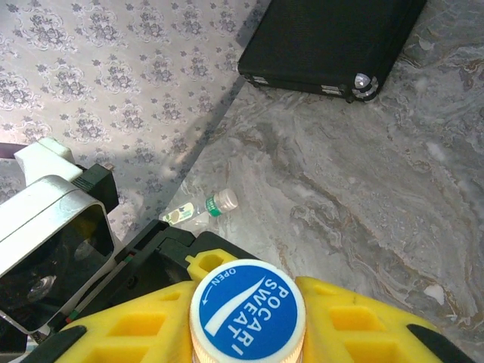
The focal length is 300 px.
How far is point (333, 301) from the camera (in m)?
0.073
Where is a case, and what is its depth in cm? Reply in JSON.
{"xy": [336, 48], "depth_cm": 46.5}
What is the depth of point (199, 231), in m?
0.606
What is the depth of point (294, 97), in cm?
57.5
